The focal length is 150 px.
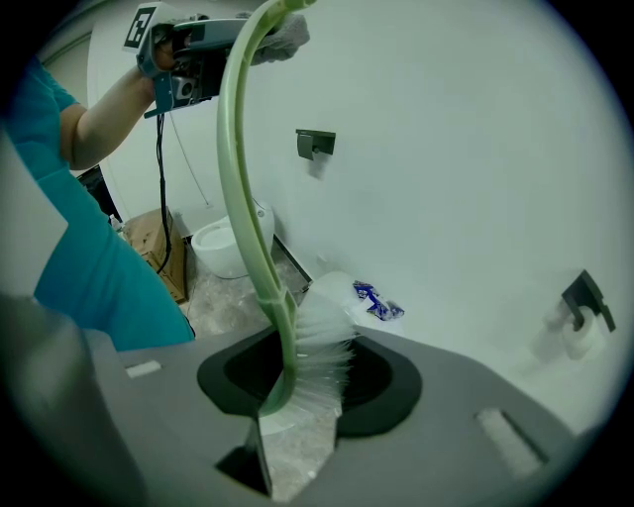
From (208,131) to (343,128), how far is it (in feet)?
4.336

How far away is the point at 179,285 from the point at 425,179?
162.4cm

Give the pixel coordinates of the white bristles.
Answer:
[322,357]

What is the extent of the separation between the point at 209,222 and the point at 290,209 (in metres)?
1.143

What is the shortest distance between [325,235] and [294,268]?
25.54 inches

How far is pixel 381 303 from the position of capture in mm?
444

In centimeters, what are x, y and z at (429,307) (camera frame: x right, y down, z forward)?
(45.1, 22.1, 47.3)

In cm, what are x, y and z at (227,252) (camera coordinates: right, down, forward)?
(-62.4, 1.1, 101.0)

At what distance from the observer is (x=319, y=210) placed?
2.770 feet

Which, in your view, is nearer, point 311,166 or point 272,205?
point 311,166

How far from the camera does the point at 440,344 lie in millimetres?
454

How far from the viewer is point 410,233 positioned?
467 mm

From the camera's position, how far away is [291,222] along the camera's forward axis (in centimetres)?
117.5

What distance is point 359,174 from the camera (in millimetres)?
554

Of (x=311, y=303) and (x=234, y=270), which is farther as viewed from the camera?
(x=234, y=270)

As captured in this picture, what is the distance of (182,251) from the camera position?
131.2cm

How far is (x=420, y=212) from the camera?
416 millimetres

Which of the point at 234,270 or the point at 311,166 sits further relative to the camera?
the point at 234,270
